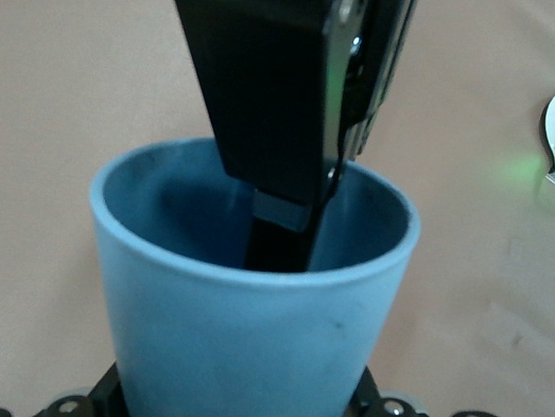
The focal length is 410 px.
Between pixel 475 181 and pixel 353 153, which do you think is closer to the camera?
pixel 353 153

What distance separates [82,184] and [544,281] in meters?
0.708

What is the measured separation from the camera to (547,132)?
2.274 feet

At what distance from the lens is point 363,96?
9.7cm

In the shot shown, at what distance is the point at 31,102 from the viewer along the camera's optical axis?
0.447 meters

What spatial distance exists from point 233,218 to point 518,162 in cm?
68.9

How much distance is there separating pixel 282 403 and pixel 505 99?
739 mm

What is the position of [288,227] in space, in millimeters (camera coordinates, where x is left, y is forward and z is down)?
(-3, 113, 5)

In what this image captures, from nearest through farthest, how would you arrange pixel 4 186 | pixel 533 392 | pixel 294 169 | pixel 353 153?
pixel 294 169
pixel 353 153
pixel 4 186
pixel 533 392

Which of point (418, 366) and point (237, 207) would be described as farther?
point (418, 366)

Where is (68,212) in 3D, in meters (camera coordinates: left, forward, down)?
(0.231, 0.447, 0.005)

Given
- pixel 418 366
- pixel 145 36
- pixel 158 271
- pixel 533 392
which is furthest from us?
pixel 533 392

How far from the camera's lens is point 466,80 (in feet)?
2.163

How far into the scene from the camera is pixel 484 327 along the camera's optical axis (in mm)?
624

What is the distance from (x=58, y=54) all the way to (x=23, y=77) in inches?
1.83

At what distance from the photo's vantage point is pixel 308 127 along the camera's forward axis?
79 mm

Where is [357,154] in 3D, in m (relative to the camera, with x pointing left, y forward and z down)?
(-0.023, 0.119, -0.015)

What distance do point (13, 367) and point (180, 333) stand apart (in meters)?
0.450

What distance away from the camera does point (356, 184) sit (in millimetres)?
117

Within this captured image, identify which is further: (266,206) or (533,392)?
(533,392)

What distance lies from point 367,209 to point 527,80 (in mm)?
745

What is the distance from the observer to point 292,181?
95mm

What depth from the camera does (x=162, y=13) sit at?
0.507 m
